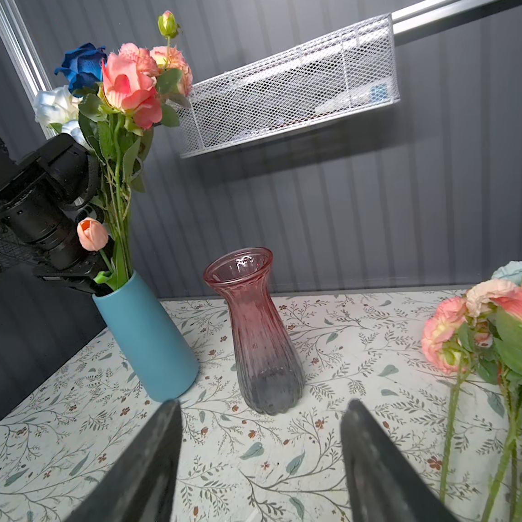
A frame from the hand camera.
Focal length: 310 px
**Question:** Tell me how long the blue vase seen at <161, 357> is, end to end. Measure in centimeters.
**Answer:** 20.7 cm

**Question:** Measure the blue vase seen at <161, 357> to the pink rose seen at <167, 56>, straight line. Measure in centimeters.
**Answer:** 42.6 cm

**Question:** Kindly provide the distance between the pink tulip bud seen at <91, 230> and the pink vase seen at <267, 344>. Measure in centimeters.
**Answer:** 28.1 cm

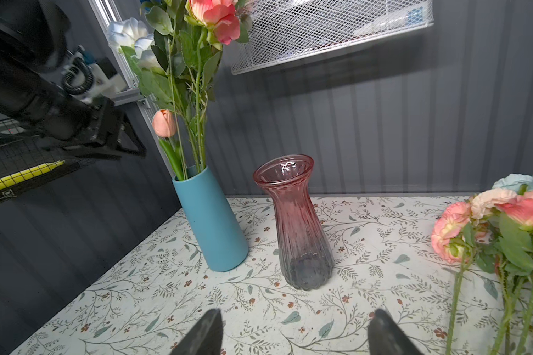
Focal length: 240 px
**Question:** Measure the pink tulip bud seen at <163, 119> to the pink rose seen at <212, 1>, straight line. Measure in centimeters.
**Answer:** 18.8 cm

